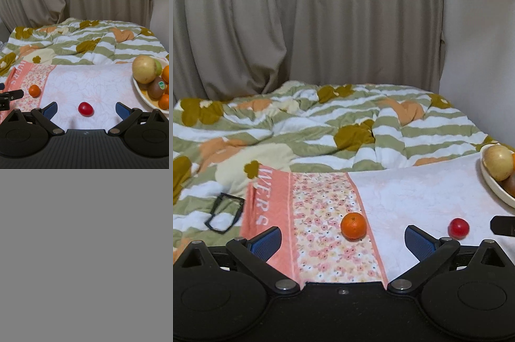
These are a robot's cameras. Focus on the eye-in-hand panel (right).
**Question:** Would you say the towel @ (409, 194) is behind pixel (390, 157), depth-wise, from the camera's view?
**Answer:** nope

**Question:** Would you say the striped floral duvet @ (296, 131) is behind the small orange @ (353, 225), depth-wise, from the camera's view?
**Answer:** yep

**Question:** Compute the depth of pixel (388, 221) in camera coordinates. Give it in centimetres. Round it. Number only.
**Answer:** 28

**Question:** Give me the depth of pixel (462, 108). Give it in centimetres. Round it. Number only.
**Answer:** 111

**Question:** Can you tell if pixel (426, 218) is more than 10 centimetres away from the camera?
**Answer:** yep

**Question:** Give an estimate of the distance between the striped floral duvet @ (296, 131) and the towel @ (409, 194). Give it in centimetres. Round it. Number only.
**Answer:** 58

